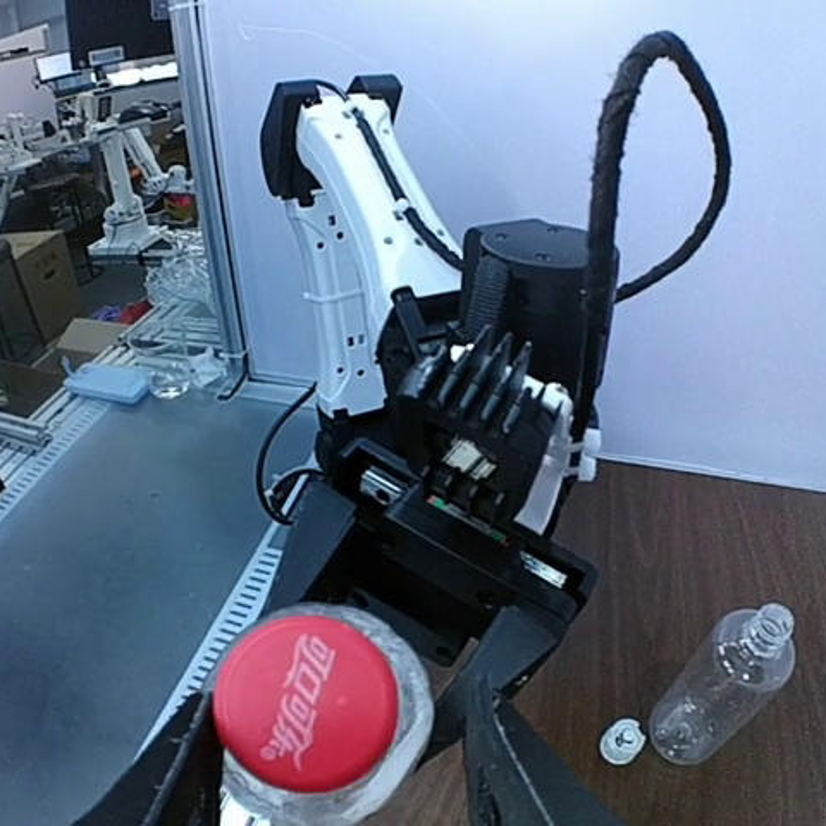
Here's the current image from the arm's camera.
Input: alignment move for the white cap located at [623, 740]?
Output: Shift 22.4 cm right and 29.9 cm down.
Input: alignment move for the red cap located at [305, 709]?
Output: Shift 0.6 cm left and 1.5 cm up.
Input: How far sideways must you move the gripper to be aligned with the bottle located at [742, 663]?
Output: Around 26.3 cm right.
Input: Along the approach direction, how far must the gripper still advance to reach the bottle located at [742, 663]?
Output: About 13.9 cm.
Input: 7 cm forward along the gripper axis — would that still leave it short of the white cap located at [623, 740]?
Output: yes
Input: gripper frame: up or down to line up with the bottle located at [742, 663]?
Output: Shift down.
